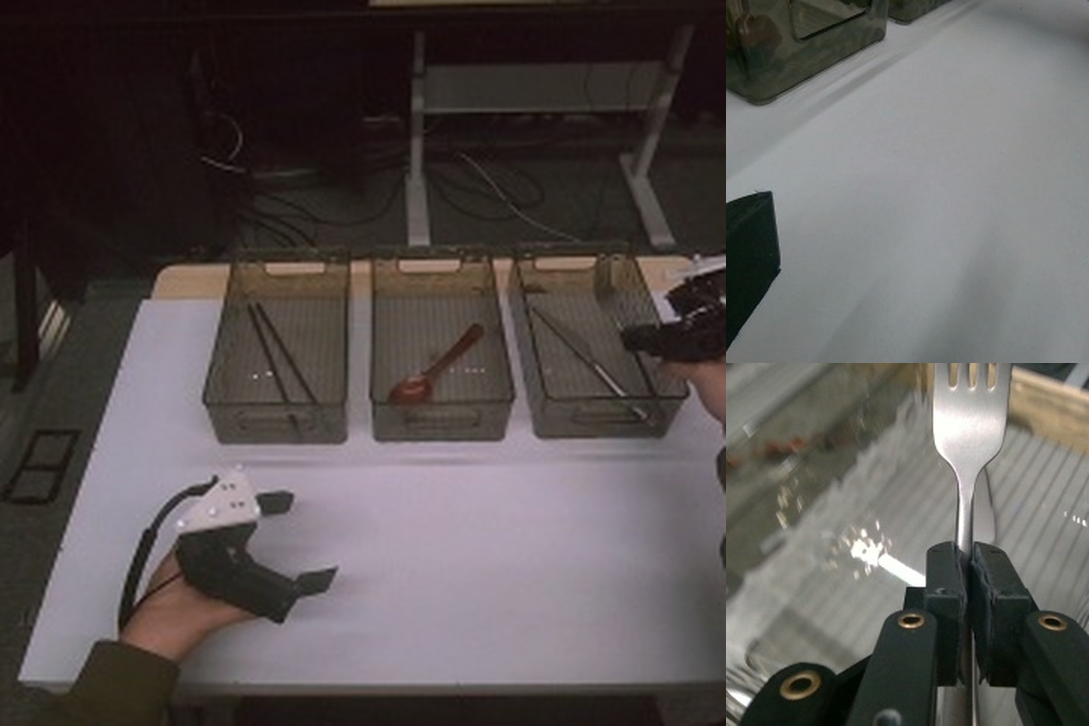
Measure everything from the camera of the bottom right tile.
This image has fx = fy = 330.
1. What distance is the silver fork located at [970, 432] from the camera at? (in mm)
About 120 mm
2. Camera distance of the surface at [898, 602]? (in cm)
About 19 cm
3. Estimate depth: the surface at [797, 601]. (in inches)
About 8 in
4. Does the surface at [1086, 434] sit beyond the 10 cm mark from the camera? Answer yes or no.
Yes
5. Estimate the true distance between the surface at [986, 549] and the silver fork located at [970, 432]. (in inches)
About 2 in
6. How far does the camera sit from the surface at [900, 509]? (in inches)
About 9 in
